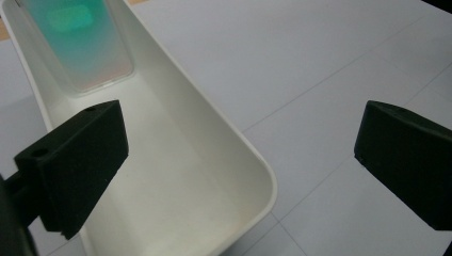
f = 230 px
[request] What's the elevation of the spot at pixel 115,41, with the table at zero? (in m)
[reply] 0.04 m
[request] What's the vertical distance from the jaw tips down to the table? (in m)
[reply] 0.13 m
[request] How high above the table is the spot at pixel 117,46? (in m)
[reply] 0.04 m
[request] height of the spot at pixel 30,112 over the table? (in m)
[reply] 0.00 m
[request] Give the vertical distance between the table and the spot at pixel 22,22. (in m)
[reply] 0.08 m
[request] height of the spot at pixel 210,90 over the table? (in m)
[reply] 0.00 m
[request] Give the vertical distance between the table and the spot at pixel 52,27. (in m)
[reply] 0.07 m
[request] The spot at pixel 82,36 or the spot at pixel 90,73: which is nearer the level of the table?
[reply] the spot at pixel 90,73
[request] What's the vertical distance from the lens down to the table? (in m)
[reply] 0.22 m
